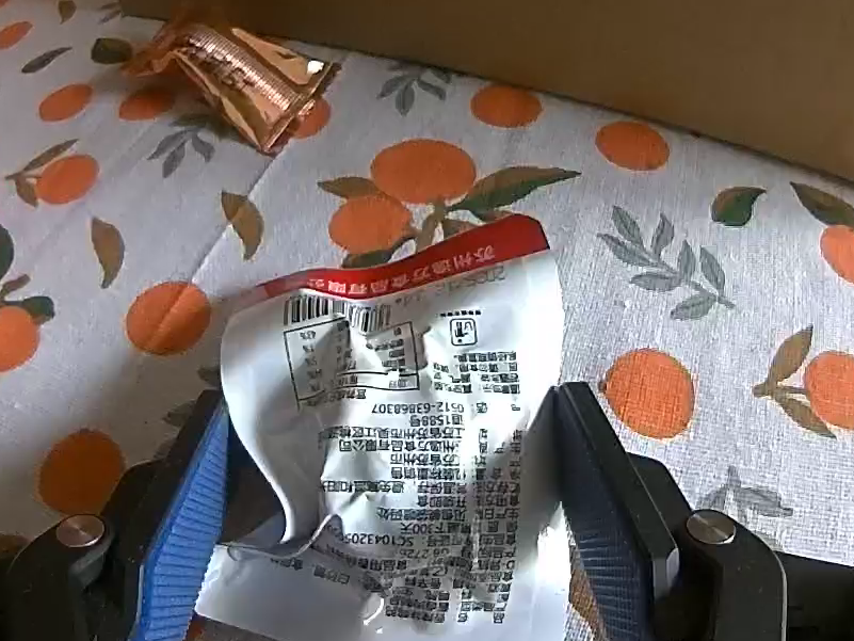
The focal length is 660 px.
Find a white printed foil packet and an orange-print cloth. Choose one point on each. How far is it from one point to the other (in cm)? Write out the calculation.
White printed foil packet: pixel (388, 393), depth ≈ 10.5 cm
Orange-print cloth: pixel (833, 397), depth ≈ 11.9 cm
Difference in the image plane ≈ 10.0 cm
Depth difference = 11.9 − 10.5 = 1.4 cm
Distance = √(difference in the image plane² + depth difference²) = √(10.0² + 1.4²) = 10.1 cm
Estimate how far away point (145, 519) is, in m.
0.076
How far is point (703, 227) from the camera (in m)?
0.153
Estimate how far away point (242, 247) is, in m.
0.157
